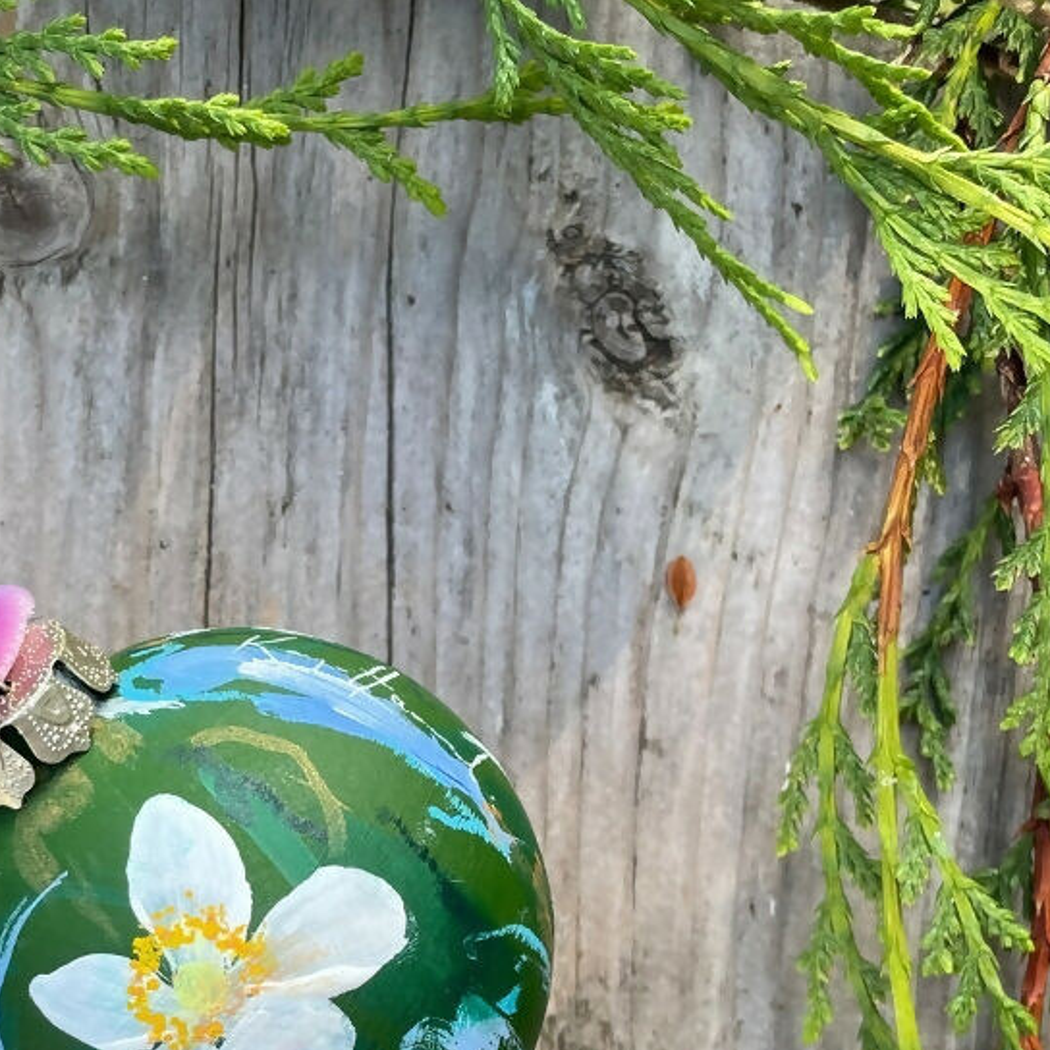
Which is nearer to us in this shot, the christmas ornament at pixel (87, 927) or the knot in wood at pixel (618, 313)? The christmas ornament
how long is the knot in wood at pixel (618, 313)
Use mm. Approximately 28 mm
